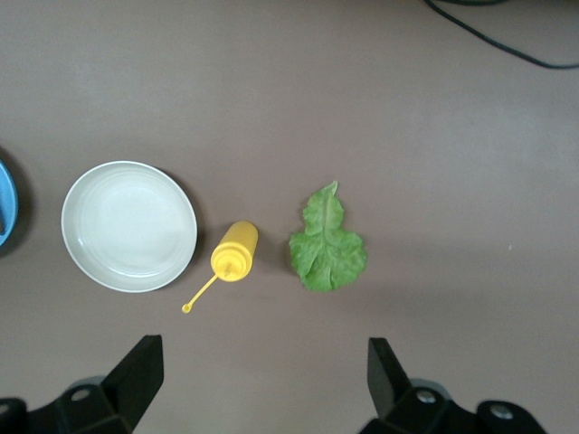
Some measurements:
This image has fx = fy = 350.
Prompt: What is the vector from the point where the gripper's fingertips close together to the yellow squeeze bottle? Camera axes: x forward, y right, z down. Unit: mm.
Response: 231, -57, -16

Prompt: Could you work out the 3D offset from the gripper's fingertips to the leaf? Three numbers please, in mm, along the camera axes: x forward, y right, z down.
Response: 373, 67, -6

